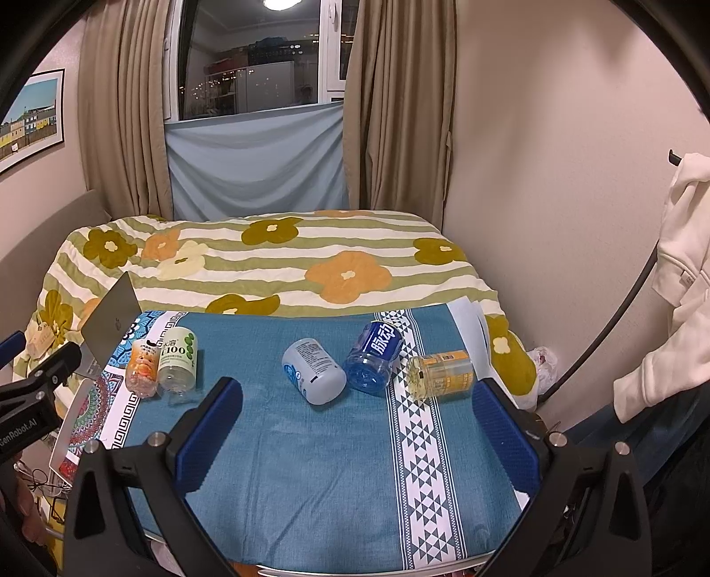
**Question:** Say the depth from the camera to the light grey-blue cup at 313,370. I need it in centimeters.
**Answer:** Estimated at 32.9 centimeters.

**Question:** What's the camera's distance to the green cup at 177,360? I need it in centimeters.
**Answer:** Looks like 32.6 centimeters.

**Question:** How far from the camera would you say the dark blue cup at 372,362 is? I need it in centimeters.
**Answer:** 34.4 centimeters, roughly.

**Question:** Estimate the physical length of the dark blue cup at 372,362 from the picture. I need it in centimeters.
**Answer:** I'd put the dark blue cup at 372,362 at 10.5 centimeters.

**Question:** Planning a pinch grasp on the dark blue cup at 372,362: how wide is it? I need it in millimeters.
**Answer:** I'd say 62 millimeters.

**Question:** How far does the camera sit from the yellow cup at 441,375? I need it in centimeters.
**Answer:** 33.3 centimeters.

